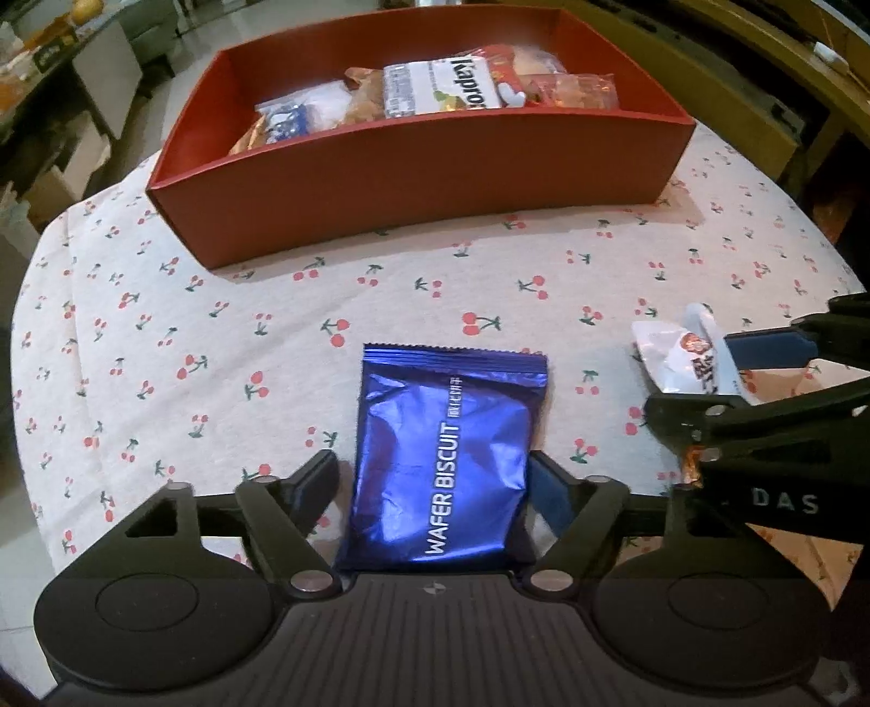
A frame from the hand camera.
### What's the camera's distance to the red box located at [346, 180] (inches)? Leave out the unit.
6.7

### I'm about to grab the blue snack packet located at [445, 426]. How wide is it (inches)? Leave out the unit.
2.4

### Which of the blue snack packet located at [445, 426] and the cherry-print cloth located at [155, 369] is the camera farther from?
cherry-print cloth

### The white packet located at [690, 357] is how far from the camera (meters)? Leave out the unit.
0.157

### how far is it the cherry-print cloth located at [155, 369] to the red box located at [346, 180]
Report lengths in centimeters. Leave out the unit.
13.8

